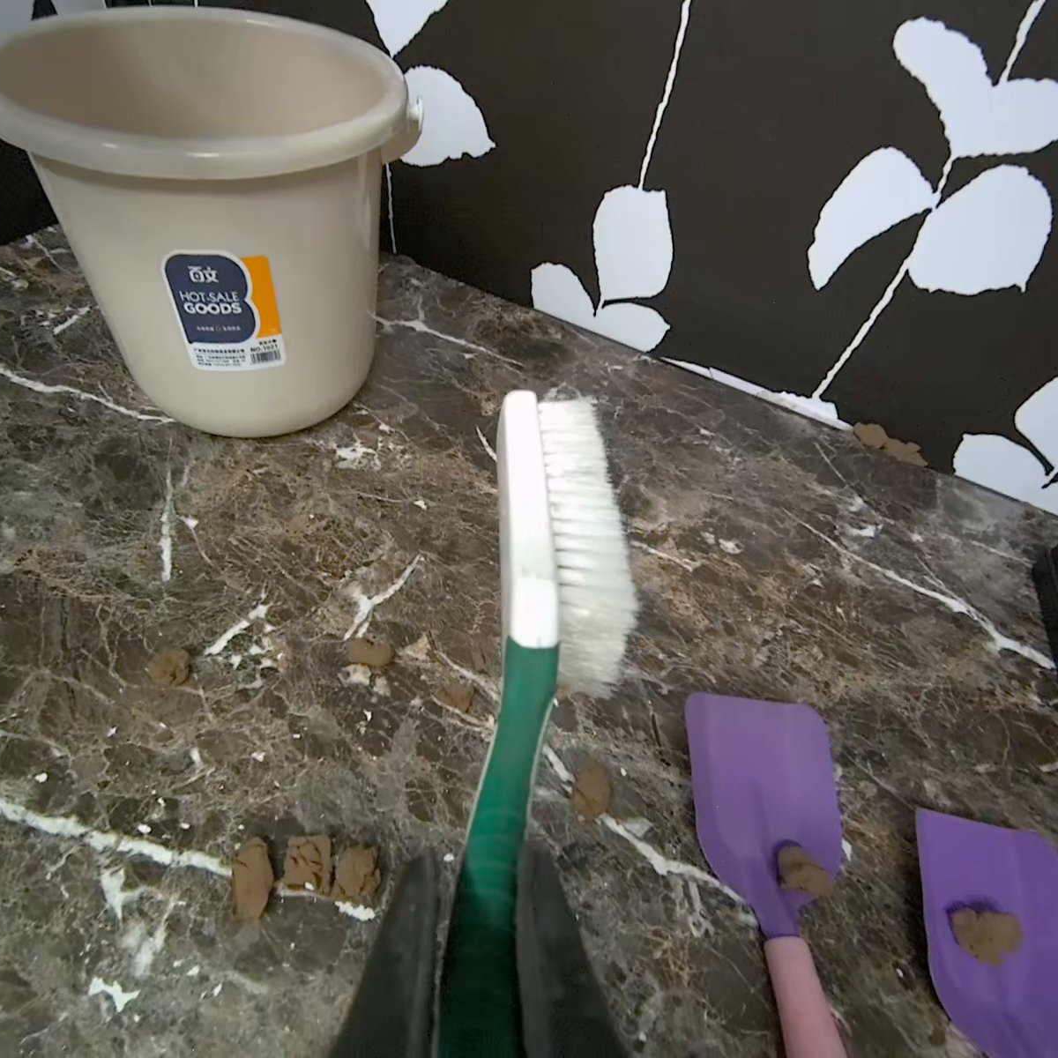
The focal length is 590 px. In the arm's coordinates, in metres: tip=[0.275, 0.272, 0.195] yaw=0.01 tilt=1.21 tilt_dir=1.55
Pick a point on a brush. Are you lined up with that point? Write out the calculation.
Brush: at (570, 600)
Going straight down, the gripper lands at: (475, 881)
Error right in the image ≈ 0.019 m
Error up in the image ≈ 0.050 m
Image right, in the arm's axes = (cos(yaw), sin(yaw)) = (cos(0.01), sin(0.01)) = (1.000, 0.010)
Image up, in the arm's axes = (-sin(yaw), cos(yaw)) = (-0.010, 1.000)
Move = error right × image right + error up × image up = 0.019 × (1.000, 0.010) + 0.050 × (-0.010, 1.000) = (0.018, 0.050) m
Goal = tip + move = (0.275, 0.272) + (0.018, 0.050) = (0.293, 0.322) m
Length of the move = √(0.018² + 0.050²) = 0.053 m
Lined up (within 0.02 m)? 0.053 ≥ 0.02, so no
